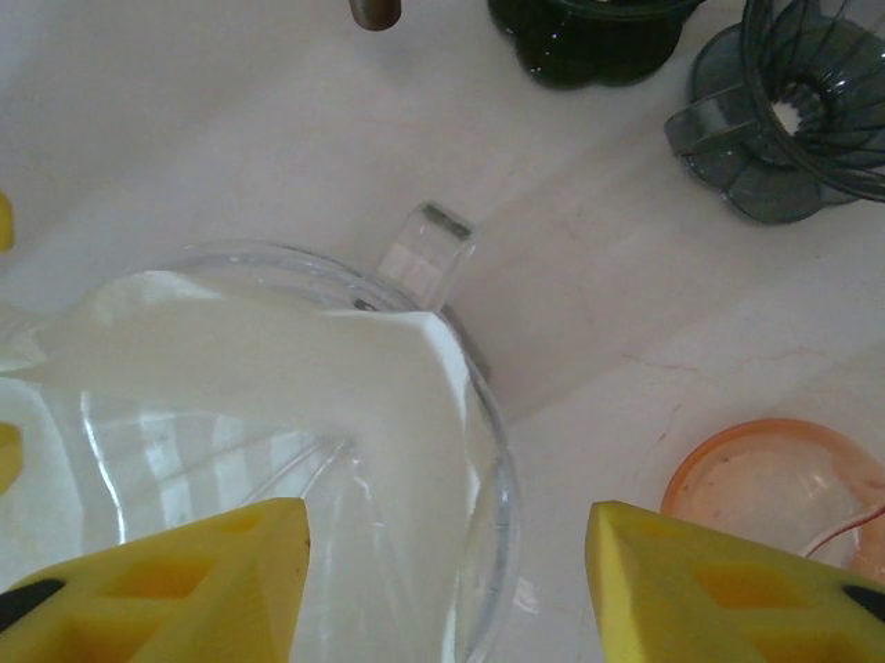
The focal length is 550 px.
forward gap from the fingertips along the tool axis to the smoky grey dripper at (816,112): 19cm.
the smoky grey dripper at (816,112) sideways correction: 16cm right.
tool-frame up/down offset to the smoky grey dripper at (816,112): 5cm up.
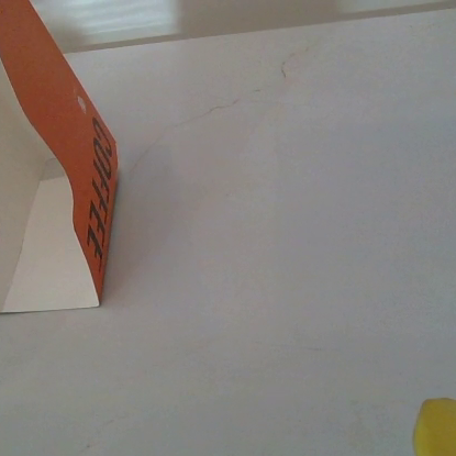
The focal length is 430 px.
forward gap from the fingertips along the tool axis to the box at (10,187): 17cm.
the box sideways correction: 11cm left.
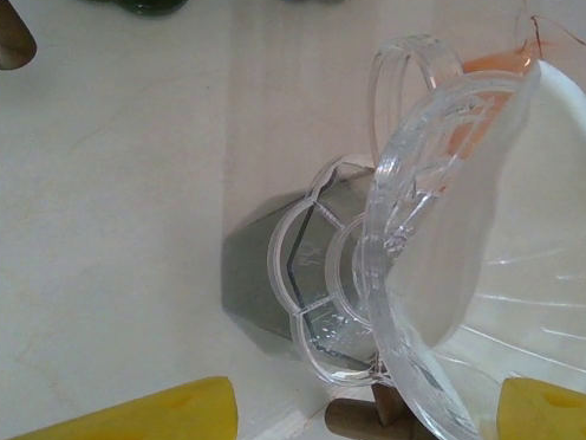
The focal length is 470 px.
forward gap from the fingertips along the tool axis to the orange translucent vessel at (549,44): 38cm.
the orange translucent vessel at (549,44) sideways correction: 17cm right.
